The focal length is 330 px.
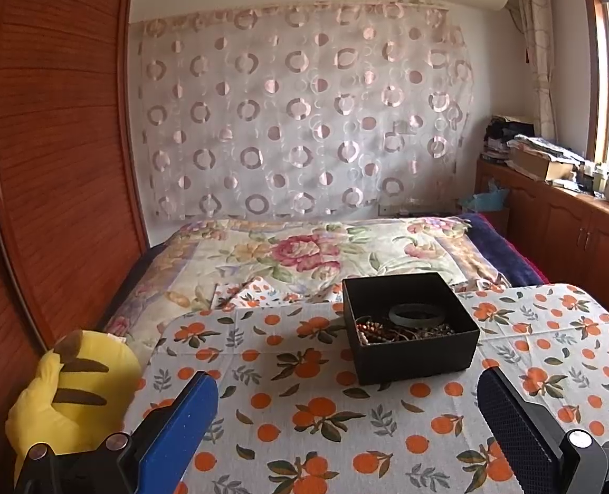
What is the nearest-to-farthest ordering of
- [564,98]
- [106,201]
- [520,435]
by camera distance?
[520,435]
[106,201]
[564,98]

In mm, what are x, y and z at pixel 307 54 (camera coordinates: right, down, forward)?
(-22, -1242, 1830)

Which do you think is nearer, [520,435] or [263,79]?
[520,435]

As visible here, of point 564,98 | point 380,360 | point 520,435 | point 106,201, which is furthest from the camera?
point 564,98

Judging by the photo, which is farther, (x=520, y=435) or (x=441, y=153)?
(x=441, y=153)

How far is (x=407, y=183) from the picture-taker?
7.083ft

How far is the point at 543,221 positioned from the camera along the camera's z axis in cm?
145.0

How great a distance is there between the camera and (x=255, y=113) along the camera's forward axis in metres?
1.970

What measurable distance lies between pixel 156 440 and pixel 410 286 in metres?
0.372

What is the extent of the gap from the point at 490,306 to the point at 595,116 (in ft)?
6.282

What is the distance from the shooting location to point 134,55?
1.739m

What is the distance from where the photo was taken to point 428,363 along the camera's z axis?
293 mm

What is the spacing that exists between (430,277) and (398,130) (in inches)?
74.39

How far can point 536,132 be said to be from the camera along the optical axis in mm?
1707

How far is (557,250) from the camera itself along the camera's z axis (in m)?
1.339

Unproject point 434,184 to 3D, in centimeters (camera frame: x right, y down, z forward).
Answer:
(90.3, -45.9, 214.9)

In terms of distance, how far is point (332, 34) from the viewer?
1774 mm

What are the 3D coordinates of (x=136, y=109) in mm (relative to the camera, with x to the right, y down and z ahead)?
(-1183, -967, 1893)

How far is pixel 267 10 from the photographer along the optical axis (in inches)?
66.92

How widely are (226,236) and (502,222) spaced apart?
1636 mm

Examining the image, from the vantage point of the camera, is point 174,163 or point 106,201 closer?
point 106,201

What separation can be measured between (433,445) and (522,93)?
2.626 m

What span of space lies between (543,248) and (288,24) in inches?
81.27
